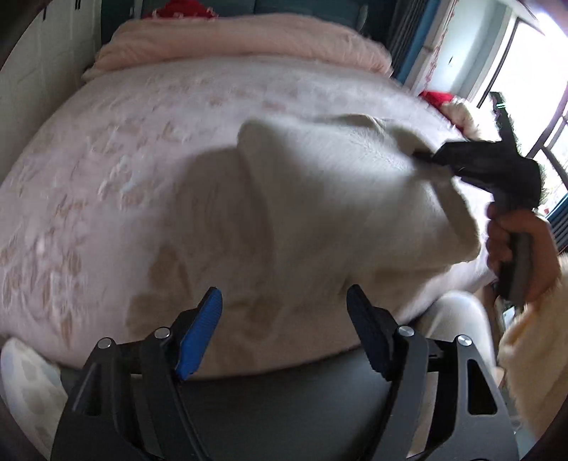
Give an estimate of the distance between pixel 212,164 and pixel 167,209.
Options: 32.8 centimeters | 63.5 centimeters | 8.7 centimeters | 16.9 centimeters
8.7 centimeters

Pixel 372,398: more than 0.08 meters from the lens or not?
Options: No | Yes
Yes

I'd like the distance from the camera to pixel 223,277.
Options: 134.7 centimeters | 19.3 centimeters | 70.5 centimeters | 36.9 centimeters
19.3 centimeters

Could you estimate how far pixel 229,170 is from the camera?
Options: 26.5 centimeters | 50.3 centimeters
26.5 centimeters

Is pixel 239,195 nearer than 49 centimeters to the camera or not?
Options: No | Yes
Yes

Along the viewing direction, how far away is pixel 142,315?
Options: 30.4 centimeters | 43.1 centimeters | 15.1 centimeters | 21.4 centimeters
15.1 centimeters

